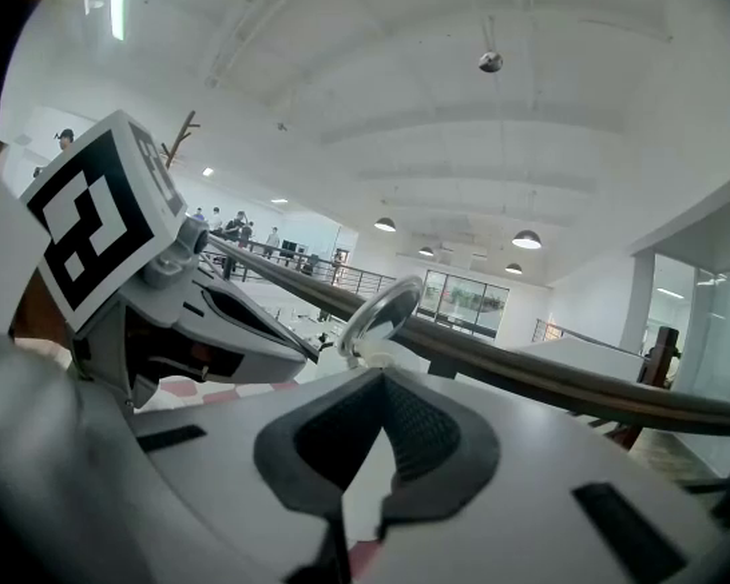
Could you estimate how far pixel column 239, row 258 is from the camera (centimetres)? approximately 103.4 cm
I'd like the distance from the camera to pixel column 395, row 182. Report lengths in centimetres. approximately 426.1 cm
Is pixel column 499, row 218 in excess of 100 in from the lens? yes
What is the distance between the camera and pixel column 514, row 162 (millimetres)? approximately 2374 mm
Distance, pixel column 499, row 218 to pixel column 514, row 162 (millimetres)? approximately 1762 mm
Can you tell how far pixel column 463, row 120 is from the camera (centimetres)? approximately 210.8 cm
